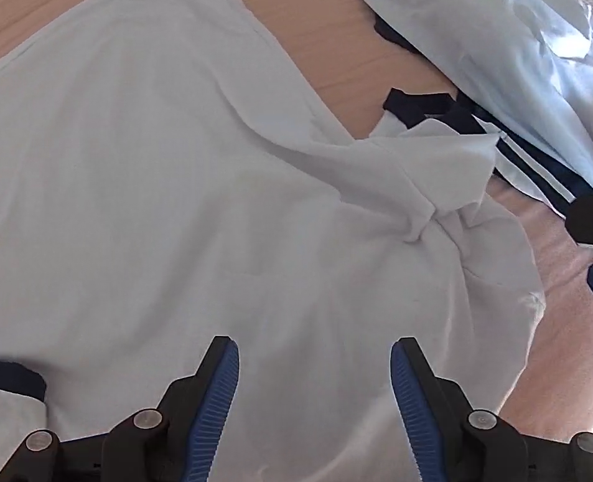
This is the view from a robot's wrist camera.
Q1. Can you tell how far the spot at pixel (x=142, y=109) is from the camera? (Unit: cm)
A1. Around 22.8 cm.

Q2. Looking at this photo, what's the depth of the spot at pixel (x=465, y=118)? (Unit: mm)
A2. Its depth is about 208 mm.

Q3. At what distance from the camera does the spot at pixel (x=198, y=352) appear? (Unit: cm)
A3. About 17.2 cm from the camera.

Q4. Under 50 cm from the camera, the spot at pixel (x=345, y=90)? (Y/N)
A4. Y.

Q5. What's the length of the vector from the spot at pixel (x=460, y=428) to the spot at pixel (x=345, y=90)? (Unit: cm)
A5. Looks like 20.7 cm.

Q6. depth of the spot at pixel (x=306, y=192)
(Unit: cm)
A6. About 19.5 cm from the camera.

